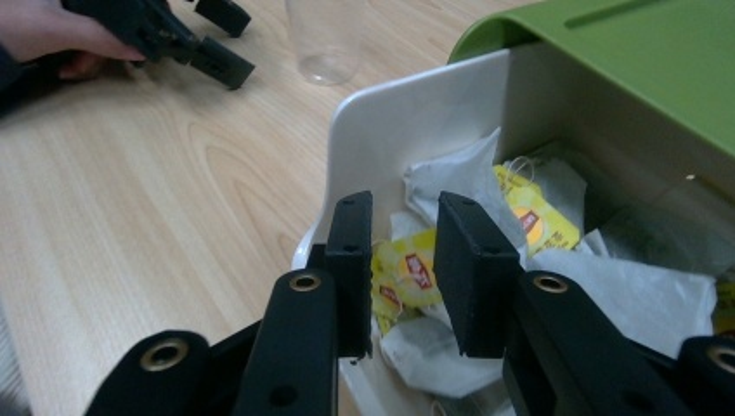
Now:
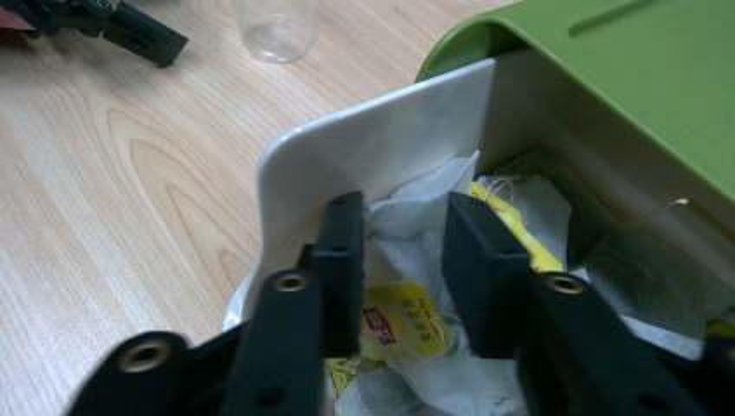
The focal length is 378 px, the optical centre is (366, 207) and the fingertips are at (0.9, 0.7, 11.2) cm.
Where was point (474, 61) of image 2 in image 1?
[492, 50]
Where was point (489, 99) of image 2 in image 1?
[508, 86]
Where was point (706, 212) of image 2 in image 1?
[711, 184]
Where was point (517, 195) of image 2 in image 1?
[537, 174]
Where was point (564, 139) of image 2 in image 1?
[579, 130]
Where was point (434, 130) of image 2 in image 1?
[462, 111]
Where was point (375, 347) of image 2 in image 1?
[414, 293]
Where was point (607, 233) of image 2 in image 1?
[621, 208]
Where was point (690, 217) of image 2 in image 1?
[697, 190]
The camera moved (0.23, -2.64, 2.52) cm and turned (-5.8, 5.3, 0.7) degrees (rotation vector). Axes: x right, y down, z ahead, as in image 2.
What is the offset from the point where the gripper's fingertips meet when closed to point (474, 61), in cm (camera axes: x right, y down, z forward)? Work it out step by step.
Match in image 1: (492, 50)
Lens distortion: small
Without the rotation = (492, 50) rotated by (5.8, -5.3, -0.7) degrees = (457, 7)
Disparity in y = 7 - 61 = -54 px
Pixels from centre = 7 - 207 = -200 px
Depth = (focal length * move down - pixels from centre * move ahead) / disparity = (378 * (-2.64) - (-200) * 2.52) / (-54) = (-997.92 - (-504)) / (-54) = -493.92 / (-54) = 9.1 cm
Right of the camera = (x - centre x) * depth / focal length = (474 - 366) * 9.1 / 378 = 2.6 cm
Down from the camera = (y - centre y) * depth / focal length = (61 - 207) * 9.1 / 378 = -3.5 cm
Offset = (right, down, depth) - fingertips = (2.6, -3.5, 9.1) - (0.9, 0.7, 11.2) = (1.7, -4.2, -2.1) cm
Would closing now pinch that exact spot? no
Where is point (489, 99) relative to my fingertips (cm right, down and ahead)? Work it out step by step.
Match in image 1: (508, 86)
Lens distortion: small
Without the rotation = (508, 86) rotated by (5.8, -5.3, -0.7) degrees = (472, 45)
Disparity in y = 45 - 99 = -54 px
Pixels from centre = 45 - 207 = -162 px
Depth = (focal length * move down - pixels from centre * move ahead) / disparity = (378 * (-2.64) - (-162) * 2.52) / (-54) = (-997.92 - (-408.24)) / (-54) = -589.68 / (-54) = 10.9 cm
Right of the camera = (x - centre x) * depth / focal length = (489 - 366) * 10.9 / 378 = 3.5 cm
Down from the camera = (y - centre y) * depth / focal length = (99 - 207) * 10.9 / 378 = -3.1 cm
Offset = (right, down, depth) - fingertips = (3.5, -3.1, 10.9) - (0.9, 0.7, 11.2) = (2.6, -3.8, -0.3) cm
Would closing now pinch that exact spot? no
